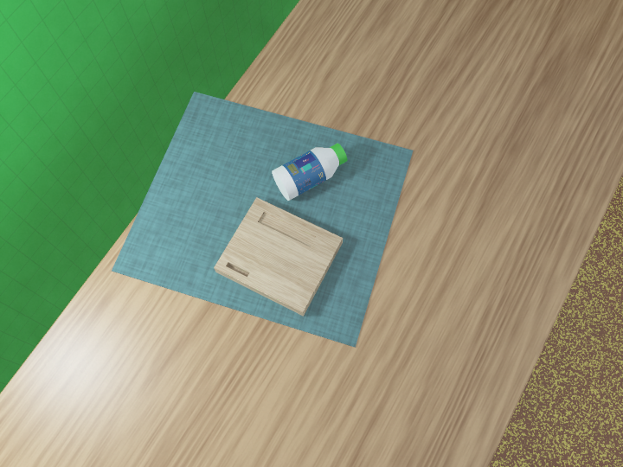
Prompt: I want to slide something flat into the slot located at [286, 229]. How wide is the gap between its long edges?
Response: about 1.8 cm

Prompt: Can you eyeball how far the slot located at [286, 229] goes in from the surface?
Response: about 0.5 cm

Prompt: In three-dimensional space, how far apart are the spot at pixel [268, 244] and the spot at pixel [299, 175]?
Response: about 10.7 cm

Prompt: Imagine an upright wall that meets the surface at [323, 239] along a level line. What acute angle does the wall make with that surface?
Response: about 90°

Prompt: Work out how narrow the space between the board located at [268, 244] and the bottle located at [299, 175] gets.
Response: about 1.7 cm

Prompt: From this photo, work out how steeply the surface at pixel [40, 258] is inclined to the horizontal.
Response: about 90°

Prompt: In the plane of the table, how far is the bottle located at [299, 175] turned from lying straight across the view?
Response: about 31°

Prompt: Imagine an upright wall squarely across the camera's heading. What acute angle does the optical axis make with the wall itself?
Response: about 22°

